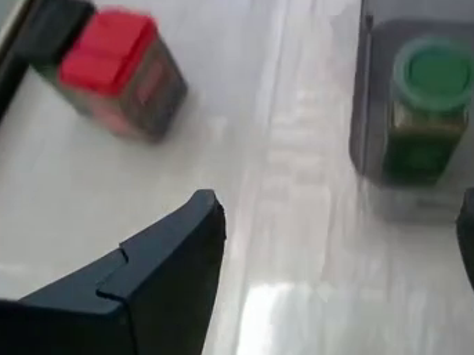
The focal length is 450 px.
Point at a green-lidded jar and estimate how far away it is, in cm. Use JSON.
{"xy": [434, 84], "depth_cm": 22.7}
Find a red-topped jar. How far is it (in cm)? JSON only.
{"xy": [120, 76], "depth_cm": 28.8}
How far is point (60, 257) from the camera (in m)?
0.318
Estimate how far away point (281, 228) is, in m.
0.315
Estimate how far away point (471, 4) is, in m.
0.363
